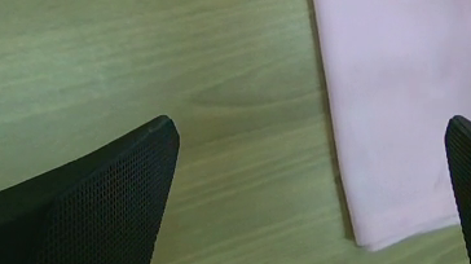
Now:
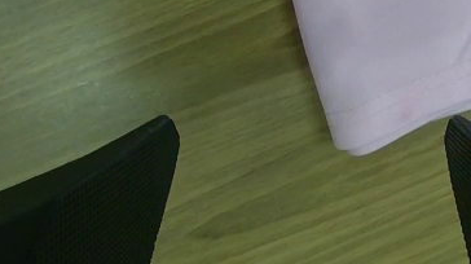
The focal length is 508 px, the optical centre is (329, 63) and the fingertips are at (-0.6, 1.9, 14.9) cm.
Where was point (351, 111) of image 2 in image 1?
[368, 215]
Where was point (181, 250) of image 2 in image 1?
out of view
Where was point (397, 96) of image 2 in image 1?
[397, 208]
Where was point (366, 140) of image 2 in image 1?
[379, 238]
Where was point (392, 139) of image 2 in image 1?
[396, 240]
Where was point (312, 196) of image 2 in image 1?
out of view
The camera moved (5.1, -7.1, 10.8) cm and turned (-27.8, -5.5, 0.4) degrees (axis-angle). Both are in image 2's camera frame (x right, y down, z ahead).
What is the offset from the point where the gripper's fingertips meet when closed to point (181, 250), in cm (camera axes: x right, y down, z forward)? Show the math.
Match in image 1: out of view, so can't triangulate
Depth by eye ≈ 21.5 cm
Right of the camera = (x - centre x) × depth / focal length = (181 - 329) × 21.5 / 508 = -6.3 cm
Down from the camera = (y - centre y) × depth / focal length = (250 - 63) × 21.5 / 508 = 7.9 cm
From the fingertips = (right, down, depth) - fingertips = (-6.3, 7.9, 21.5) - (-0.6, 1.9, 14.9) = (-5.7, 6.0, 6.6) cm
Between the fingers? no
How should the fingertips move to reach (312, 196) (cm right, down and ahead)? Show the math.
Match in image 1: out of view, so can't triangulate
Depth by eye ≈ 22.1 cm
Right of the camera = (x - centre x) × depth / focal length = (312 - 329) × 22.1 / 508 = -0.7 cm
Down from the camera = (y - centre y) × depth / focal length = (196 - 63) × 22.1 / 508 = 5.8 cm
From the fingertips = (right, down, depth) - fingertips = (-0.7, 5.8, 22.1) - (-0.6, 1.9, 14.9) = (-0.1, 3.9, 7.2) cm
Between the fingers? no
